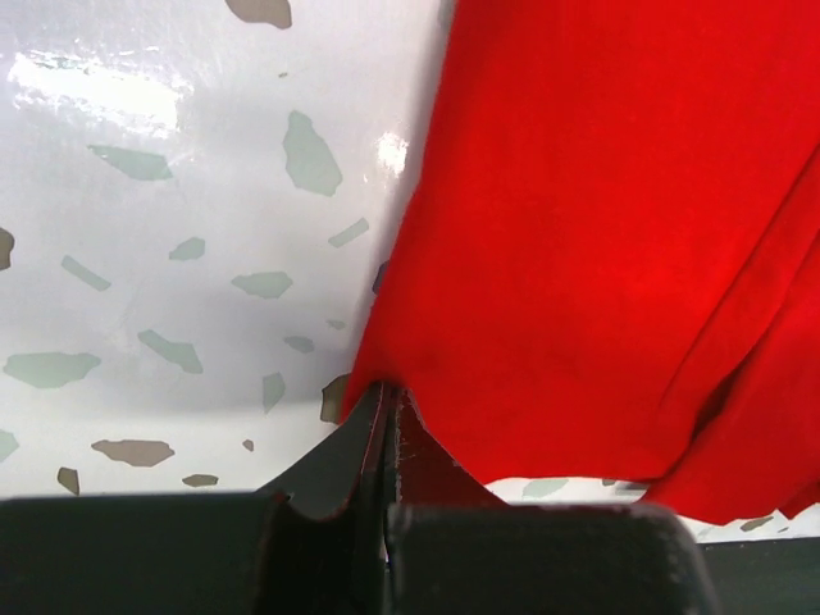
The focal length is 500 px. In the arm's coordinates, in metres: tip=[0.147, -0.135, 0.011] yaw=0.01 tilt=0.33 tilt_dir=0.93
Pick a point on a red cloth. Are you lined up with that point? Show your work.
Red cloth: at (596, 308)
Spot straight below the gripper: (388, 386)
Gap right in the image ~ 0.063 m
Gap up in the image ~ 0.022 m
Image right, in the arm's axes = (cos(yaw), sin(yaw)) = (cos(0.01), sin(0.01)) = (1.000, 0.010)
Image up, in the arm's axes = (-sin(yaw), cos(yaw)) = (-0.010, 1.000)
Move = gap right * image right + gap up * image up = 0.063 * (1.000, 0.010) + 0.022 * (-0.010, 1.000) = (0.063, 0.023) m
Goal = tip + move = (0.147, -0.135) + (0.063, 0.023) = (0.210, -0.112) m
Length of the move = sqrt(0.063**2 + 0.023**2) = 0.067 m
Lined up (within 0.02 m)? 0.067 >= 0.02, so no
